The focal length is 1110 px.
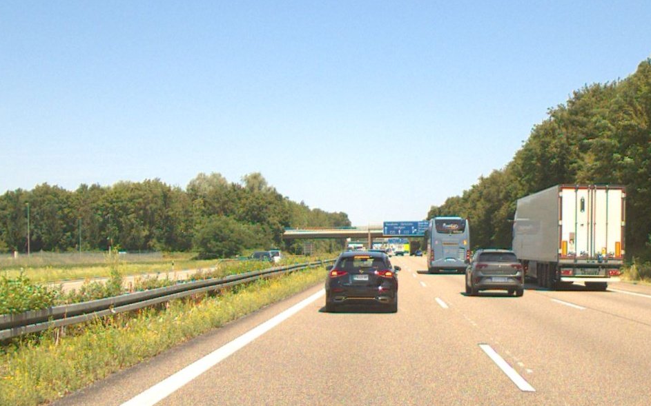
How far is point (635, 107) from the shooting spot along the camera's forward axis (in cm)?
7324

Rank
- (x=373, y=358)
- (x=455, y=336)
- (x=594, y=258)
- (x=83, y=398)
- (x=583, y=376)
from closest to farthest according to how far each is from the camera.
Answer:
(x=83, y=398)
(x=583, y=376)
(x=373, y=358)
(x=455, y=336)
(x=594, y=258)

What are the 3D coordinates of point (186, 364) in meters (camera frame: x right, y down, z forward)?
(-1.89, 2.10, 15.27)

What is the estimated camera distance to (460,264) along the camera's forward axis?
231 ft

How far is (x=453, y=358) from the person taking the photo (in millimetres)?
16080

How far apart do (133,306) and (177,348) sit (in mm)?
4248

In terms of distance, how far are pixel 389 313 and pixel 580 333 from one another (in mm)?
7368

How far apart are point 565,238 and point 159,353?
90.9ft

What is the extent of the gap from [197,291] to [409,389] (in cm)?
1686

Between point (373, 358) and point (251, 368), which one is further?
point (373, 358)

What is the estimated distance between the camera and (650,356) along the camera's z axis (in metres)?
16.5

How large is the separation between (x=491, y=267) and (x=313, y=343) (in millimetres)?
18288

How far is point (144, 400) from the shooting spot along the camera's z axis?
37.9 feet

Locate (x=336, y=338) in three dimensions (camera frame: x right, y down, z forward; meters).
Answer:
(0.20, 2.28, 19.56)

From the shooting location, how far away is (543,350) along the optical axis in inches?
686

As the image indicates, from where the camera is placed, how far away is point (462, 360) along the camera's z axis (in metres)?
15.7

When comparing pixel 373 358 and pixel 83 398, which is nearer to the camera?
pixel 83 398

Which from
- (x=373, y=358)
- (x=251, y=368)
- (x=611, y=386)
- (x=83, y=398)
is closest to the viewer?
(x=83, y=398)

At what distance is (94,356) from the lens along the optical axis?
1360 centimetres

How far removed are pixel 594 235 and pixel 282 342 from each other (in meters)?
25.6

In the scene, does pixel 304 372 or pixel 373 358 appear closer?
pixel 304 372

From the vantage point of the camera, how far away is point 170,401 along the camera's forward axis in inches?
442

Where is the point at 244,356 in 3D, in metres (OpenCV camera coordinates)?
(-1.19, 2.14, 16.33)
